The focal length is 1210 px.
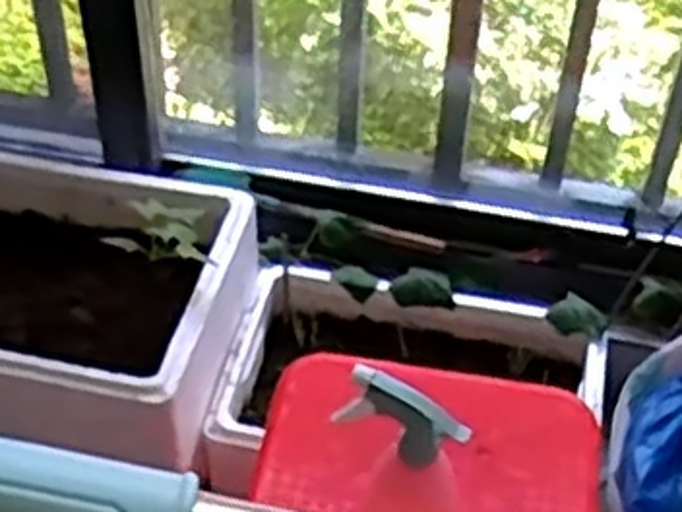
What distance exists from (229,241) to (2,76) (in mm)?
515

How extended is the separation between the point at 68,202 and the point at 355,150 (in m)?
0.403

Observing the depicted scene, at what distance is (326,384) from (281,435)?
0.197 ft

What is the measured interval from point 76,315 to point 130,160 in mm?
247

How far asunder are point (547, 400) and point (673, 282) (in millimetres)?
562

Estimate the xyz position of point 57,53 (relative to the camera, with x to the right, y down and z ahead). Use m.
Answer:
(-0.403, -0.288, 1.727)

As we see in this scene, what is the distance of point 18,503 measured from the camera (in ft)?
0.792

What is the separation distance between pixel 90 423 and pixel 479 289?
546mm

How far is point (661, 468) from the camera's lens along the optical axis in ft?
4.324

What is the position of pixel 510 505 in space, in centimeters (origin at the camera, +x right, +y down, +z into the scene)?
(14.0, 20.6, 99.2)

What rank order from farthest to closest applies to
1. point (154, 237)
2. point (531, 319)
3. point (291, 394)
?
1. point (531, 319)
2. point (154, 237)
3. point (291, 394)

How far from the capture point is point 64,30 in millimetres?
1695

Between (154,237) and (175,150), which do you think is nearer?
(154,237)

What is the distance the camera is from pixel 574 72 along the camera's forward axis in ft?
5.204

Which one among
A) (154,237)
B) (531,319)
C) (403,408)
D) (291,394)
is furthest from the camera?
(531,319)

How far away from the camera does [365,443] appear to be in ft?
3.478

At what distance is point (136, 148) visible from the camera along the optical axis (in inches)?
65.28

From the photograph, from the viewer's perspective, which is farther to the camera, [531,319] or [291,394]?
[531,319]

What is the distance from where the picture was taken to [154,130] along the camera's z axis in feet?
5.379

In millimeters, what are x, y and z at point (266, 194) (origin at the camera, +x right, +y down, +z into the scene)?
(-100, -82, 1636)

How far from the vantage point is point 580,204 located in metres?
1.636

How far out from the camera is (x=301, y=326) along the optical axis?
1616 mm

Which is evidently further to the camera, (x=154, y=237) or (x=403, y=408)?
(x=154, y=237)
